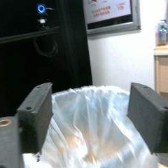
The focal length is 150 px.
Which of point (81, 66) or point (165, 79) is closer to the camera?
point (165, 79)

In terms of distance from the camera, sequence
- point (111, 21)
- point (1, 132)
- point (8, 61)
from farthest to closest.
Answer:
point (111, 21), point (8, 61), point (1, 132)

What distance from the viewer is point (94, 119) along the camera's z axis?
0.359 m

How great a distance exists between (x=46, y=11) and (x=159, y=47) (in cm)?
105.5

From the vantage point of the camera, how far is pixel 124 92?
1.026 ft

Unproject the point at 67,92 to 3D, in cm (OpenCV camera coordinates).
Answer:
(-4.0, 2.1, 37.0)

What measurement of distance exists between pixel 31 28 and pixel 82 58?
548 millimetres

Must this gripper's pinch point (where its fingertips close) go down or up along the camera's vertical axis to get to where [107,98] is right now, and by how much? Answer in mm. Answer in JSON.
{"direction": "down", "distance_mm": 25}

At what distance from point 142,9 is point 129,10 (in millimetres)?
106

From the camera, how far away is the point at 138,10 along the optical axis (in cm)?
126.6

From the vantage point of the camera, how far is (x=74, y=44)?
1457mm

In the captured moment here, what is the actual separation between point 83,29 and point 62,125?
127.2 cm

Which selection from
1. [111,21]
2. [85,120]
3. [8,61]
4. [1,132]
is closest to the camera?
[1,132]

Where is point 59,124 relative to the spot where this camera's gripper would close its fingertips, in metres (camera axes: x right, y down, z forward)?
(-0.064, 0.089, 0.247)

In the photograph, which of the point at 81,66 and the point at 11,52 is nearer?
the point at 11,52

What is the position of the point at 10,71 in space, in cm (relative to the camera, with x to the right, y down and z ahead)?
(-62.6, -11.0, 126.2)

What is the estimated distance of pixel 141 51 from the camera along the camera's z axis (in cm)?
139.6

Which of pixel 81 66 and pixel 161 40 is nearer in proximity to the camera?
pixel 161 40

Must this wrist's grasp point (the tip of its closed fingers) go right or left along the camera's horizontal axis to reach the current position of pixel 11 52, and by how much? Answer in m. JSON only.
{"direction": "left", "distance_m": 0.611}

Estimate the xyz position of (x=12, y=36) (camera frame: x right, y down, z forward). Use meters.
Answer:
(-0.576, -0.389, 1.206)

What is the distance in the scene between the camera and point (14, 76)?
129.6 cm

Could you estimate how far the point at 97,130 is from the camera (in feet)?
1.159

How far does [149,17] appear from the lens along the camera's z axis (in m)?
1.257

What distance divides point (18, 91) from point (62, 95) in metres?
1.111

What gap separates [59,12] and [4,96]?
88.2 centimetres

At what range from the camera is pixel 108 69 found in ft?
5.582

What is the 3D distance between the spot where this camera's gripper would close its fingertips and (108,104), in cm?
23.0
